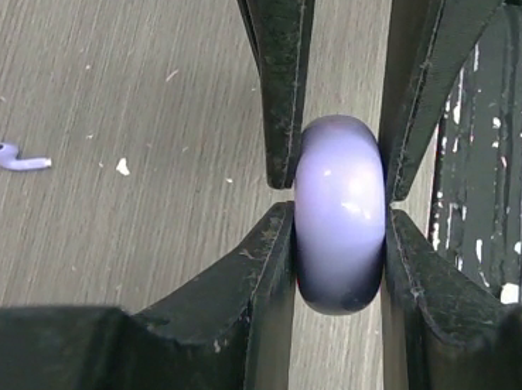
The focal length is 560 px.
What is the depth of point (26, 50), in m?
0.336
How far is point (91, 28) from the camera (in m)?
0.346
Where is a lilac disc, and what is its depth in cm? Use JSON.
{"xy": [340, 197], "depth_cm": 11.8}
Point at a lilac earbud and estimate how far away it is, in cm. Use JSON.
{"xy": [0, 151], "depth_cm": 30.7}
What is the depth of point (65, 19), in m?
0.344
